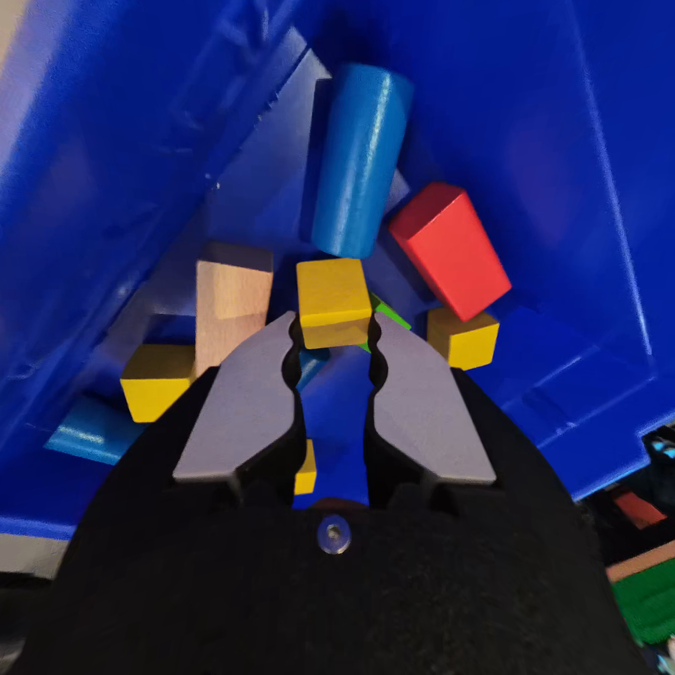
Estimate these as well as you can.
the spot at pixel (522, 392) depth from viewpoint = 17.0 cm
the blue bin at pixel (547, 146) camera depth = 8.0 cm
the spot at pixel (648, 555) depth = 85.1 cm
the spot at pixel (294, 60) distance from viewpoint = 10.0 cm
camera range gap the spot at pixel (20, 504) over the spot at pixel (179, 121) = 9.3 cm
